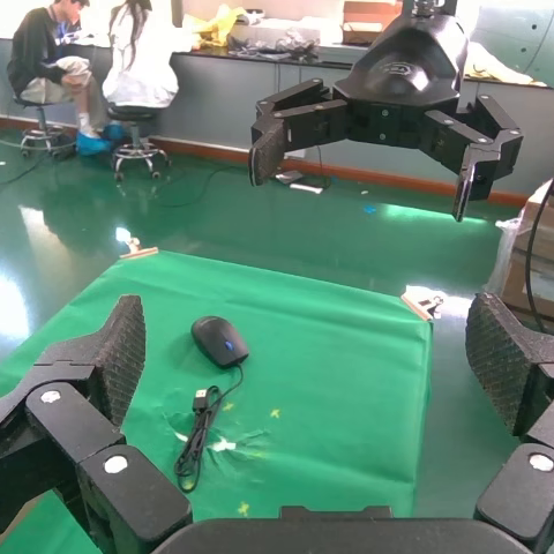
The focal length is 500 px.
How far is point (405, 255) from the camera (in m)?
2.548
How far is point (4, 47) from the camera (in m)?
3.893
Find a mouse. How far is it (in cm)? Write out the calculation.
Pixel: (219, 342)
Edges: (202, 317), (237, 364)
Apparent size = sqrt((237 - 202)^2 + (364 - 317)^2) = 59 px
True size: about 8.7 cm
Distance = focal length * true size / apparent size = 500 * 8.7 / 59 = 73.7 cm
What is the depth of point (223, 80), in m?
3.338
